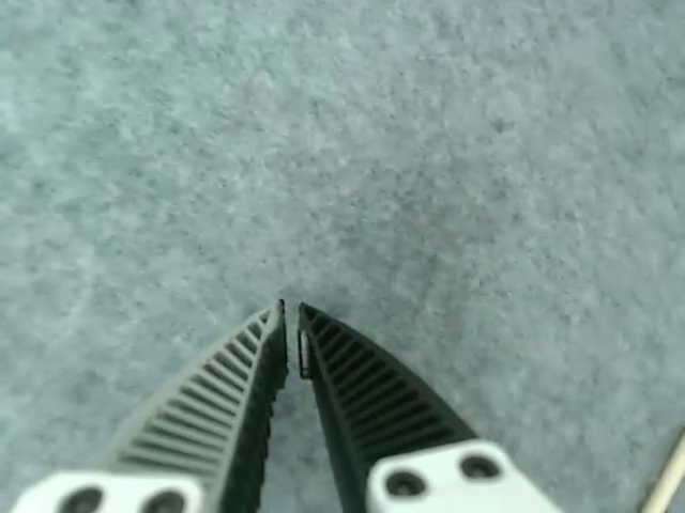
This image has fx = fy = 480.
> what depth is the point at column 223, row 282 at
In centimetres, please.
13.0 cm
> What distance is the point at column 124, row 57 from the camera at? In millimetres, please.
124 mm
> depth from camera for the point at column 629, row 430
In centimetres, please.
17.7 cm
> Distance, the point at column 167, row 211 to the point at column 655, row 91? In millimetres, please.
183 mm
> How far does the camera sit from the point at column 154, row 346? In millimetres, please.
124 mm
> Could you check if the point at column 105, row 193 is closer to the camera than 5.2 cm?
No
